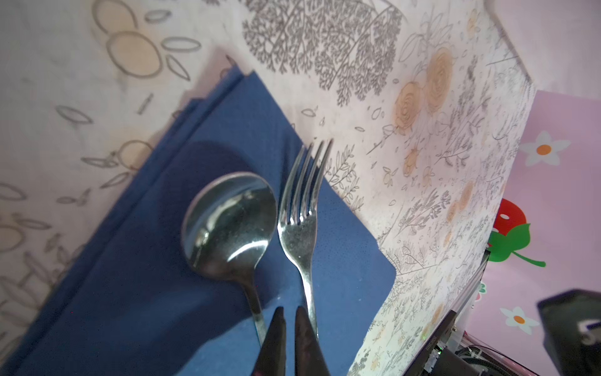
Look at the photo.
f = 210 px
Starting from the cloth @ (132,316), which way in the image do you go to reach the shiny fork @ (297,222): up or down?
Up.

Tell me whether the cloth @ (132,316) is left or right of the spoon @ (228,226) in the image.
Left.

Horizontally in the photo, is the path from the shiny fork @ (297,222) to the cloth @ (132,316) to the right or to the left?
Left.

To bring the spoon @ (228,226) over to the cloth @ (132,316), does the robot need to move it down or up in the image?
Down.

